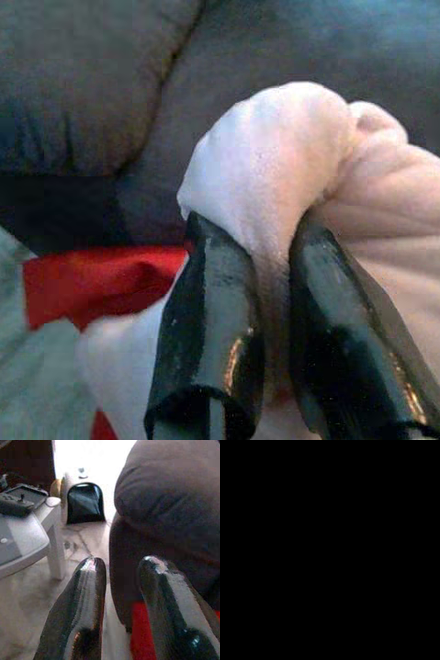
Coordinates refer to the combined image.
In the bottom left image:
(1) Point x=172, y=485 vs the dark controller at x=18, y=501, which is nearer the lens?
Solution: Point x=172, y=485 sits closer.
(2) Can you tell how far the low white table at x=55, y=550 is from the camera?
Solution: Approximately 0.779 m.
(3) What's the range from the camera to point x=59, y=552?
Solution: It's about 0.793 m away.
